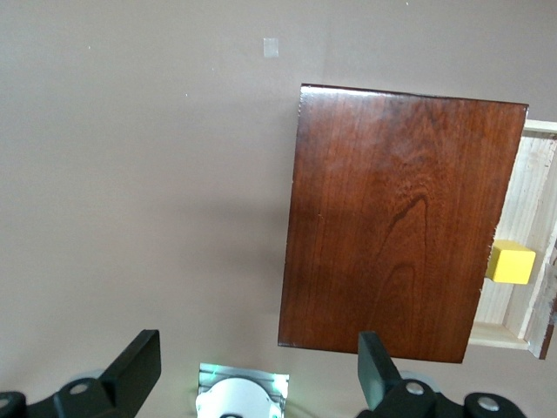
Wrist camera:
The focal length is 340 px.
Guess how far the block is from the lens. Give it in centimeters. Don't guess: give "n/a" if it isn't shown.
46.0 centimetres
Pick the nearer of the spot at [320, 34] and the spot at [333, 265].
The spot at [333, 265]
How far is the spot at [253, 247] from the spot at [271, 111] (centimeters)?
25.6 centimetres
